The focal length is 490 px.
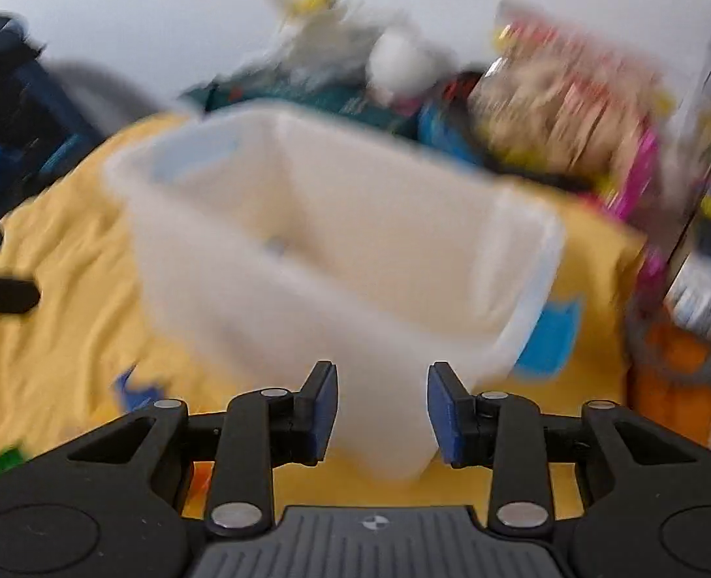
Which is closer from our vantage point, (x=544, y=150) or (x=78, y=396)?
(x=78, y=396)

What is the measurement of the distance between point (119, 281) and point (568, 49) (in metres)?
0.56

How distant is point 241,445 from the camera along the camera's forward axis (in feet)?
0.25

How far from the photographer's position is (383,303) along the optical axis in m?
0.41

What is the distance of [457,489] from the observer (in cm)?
29.8

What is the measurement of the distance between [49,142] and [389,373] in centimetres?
81.5

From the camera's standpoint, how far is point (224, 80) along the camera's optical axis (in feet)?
2.10

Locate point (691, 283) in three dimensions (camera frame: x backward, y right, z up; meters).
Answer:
(-0.309, 0.256, 0.001)

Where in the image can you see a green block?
(6,458)

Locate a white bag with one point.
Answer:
[322,29]

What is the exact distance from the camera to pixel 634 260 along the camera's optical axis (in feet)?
1.15

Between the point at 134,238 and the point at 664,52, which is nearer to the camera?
the point at 134,238

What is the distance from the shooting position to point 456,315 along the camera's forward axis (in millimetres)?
380

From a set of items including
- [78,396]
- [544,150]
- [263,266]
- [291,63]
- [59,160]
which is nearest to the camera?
[263,266]

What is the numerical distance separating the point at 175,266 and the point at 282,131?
0.17 m

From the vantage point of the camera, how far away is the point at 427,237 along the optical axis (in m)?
0.37

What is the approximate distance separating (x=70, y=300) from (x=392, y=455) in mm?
288

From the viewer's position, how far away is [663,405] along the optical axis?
1.130ft

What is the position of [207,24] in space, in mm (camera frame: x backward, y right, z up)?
(-803, -291, 499)
